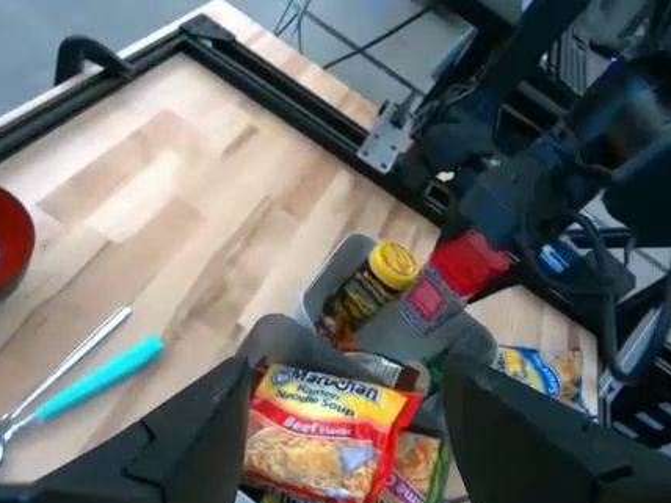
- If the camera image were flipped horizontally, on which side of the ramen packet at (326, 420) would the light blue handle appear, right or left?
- right
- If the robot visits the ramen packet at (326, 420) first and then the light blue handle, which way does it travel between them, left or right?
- left
